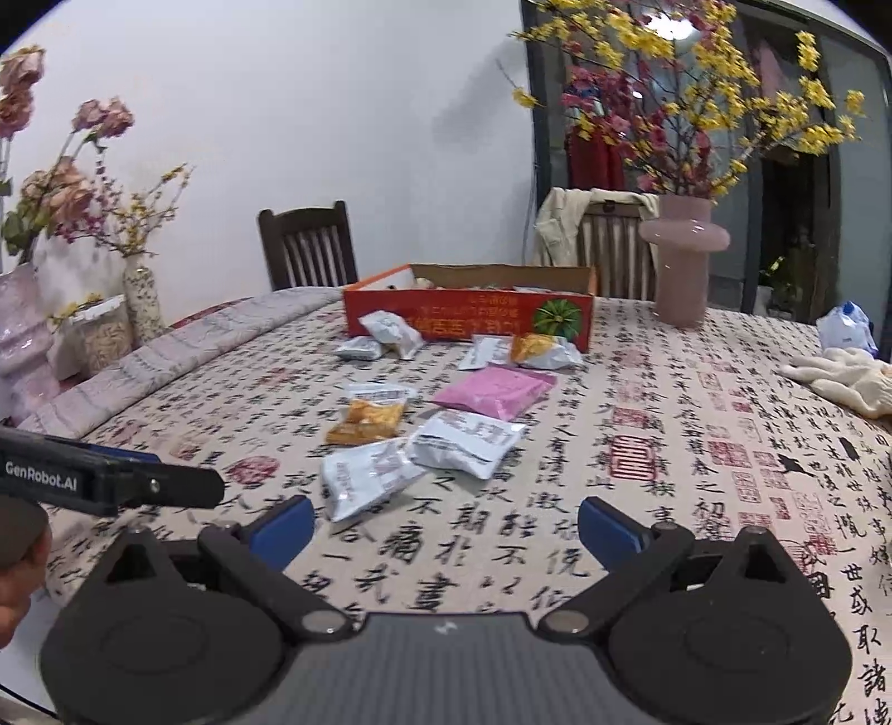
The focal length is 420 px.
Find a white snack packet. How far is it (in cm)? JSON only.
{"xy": [388, 328], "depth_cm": 47.0}
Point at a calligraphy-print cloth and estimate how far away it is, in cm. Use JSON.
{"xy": [673, 424], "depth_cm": 31.2}
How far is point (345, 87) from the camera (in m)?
1.193
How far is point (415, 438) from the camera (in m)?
0.283
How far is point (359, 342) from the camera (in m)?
0.487
